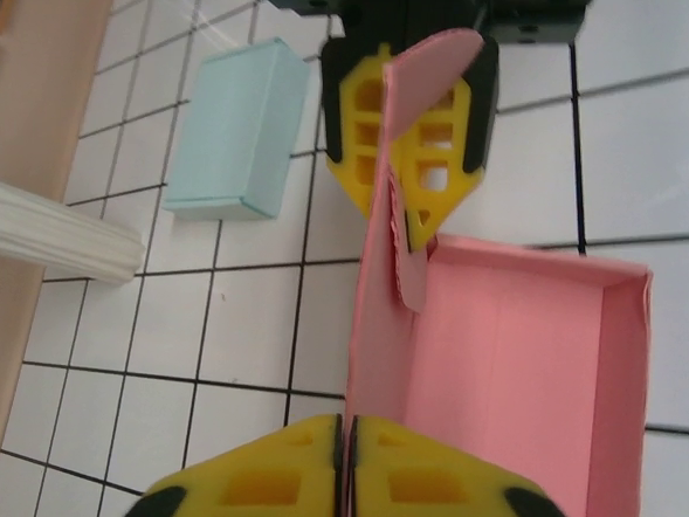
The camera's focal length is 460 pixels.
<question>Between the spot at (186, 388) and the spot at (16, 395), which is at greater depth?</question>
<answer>The spot at (16, 395).</answer>
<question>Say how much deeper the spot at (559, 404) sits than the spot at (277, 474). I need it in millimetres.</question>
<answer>176 mm.</answer>
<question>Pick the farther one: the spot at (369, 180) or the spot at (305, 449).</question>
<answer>The spot at (369, 180).</answer>
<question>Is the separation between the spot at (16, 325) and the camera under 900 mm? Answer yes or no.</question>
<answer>Yes.</answer>
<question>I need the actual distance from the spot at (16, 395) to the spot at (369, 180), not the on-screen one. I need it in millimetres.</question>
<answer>572 mm.</answer>
